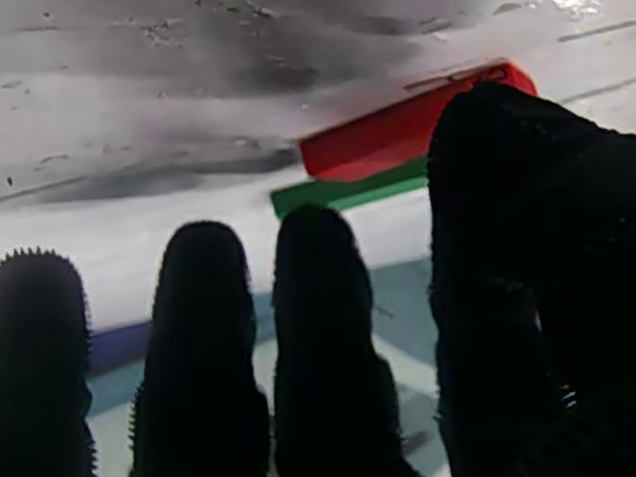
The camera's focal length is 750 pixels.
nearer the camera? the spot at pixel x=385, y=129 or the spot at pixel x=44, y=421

the spot at pixel x=44, y=421

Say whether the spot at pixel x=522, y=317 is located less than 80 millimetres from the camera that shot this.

no

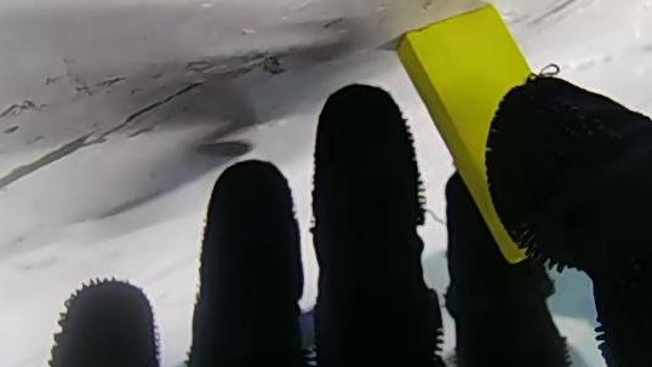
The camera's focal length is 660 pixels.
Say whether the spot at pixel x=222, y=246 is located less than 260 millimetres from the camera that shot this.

yes

